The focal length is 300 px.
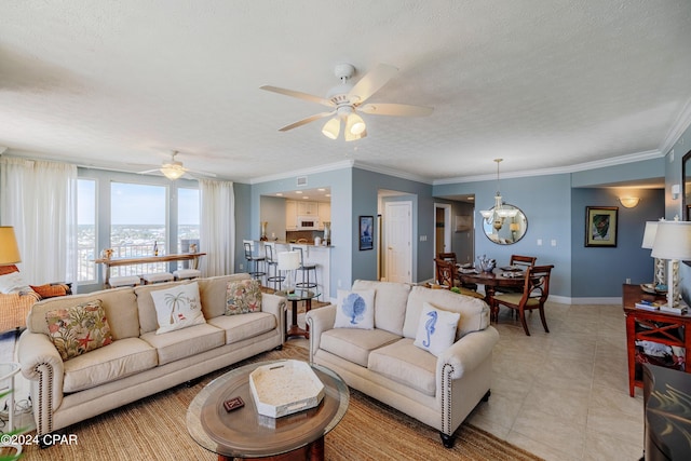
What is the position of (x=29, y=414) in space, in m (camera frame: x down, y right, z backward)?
(1.39, -2.39, -2.26)

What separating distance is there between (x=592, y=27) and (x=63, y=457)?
4.17 metres

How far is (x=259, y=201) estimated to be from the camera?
7688 mm

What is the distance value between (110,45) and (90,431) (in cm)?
267

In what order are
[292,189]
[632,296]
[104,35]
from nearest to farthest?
[104,35]
[632,296]
[292,189]

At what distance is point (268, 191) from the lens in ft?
24.2

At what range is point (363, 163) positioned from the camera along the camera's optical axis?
5.48m

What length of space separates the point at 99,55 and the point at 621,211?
26.0 ft

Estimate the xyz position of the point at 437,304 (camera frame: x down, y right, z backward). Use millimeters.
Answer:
(663, 821, -2654)

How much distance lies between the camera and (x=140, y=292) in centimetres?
297

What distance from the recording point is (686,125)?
306cm

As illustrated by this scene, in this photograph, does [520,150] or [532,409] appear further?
[520,150]

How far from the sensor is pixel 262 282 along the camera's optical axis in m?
7.46

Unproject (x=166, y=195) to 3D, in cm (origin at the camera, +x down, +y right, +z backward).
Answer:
(-77, -399, -666)

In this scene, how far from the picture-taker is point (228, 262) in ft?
24.2

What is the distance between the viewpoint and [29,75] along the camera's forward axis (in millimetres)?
2285

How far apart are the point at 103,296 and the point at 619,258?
7.98m

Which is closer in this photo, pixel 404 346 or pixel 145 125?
pixel 404 346

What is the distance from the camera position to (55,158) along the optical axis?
511 cm

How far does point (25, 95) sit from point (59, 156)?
3146 mm

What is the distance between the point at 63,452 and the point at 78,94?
2789 millimetres

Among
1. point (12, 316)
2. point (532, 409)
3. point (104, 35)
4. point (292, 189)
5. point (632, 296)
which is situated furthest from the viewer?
point (292, 189)
